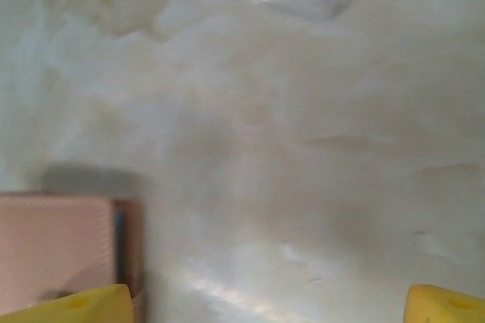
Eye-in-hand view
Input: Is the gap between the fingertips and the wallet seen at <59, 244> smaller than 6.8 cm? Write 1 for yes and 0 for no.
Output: 0
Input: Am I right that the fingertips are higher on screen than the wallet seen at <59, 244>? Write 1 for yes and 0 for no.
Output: 0
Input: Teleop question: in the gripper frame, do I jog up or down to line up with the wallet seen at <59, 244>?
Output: down
